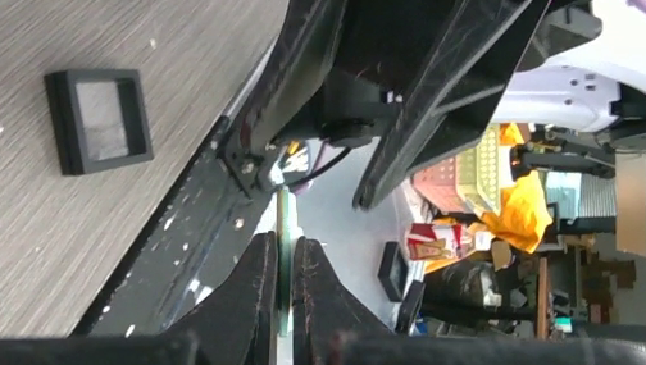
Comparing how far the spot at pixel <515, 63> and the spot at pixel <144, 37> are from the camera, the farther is the spot at pixel <144, 37>.
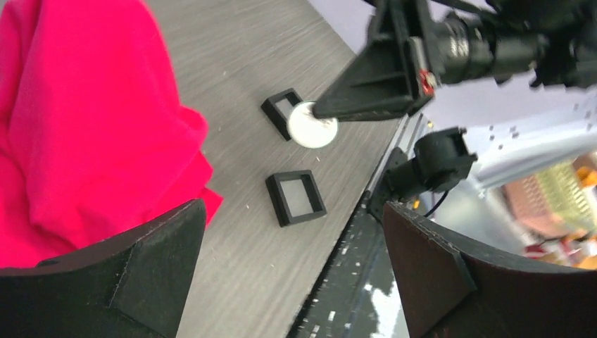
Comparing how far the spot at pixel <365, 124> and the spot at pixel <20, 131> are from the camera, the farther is the spot at pixel <365, 124>.
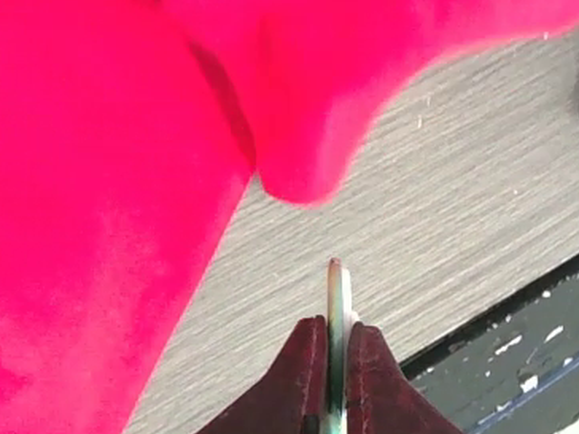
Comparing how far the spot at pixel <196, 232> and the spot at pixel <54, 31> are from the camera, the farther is the spot at pixel <196, 232>.
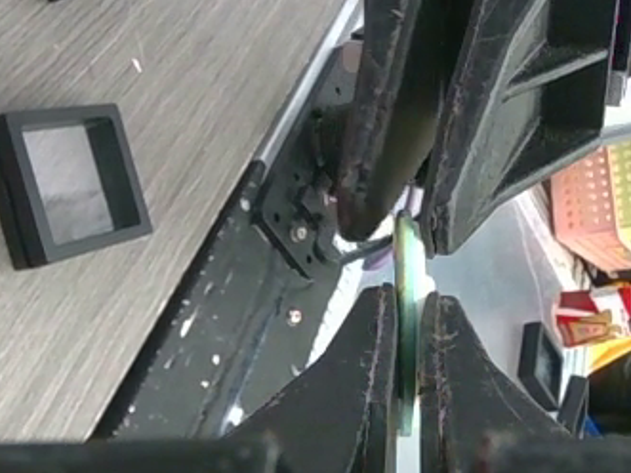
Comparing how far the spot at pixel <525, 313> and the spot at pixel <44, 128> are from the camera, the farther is the spot at pixel <525, 313>.
